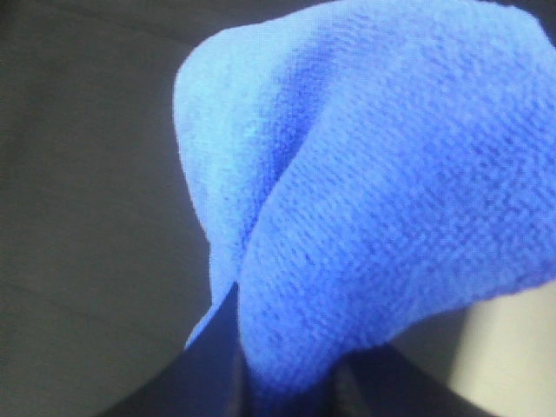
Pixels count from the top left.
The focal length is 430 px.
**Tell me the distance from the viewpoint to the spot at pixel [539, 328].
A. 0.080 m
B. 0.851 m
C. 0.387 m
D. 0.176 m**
C

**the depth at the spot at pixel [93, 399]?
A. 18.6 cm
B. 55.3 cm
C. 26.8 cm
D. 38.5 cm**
D

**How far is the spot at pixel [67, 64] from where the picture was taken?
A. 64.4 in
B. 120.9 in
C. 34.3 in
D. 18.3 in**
D

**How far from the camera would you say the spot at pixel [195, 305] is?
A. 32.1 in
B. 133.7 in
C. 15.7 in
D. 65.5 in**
C

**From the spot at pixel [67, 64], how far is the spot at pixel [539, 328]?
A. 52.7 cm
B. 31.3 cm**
A

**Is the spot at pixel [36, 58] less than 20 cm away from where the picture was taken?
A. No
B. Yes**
A

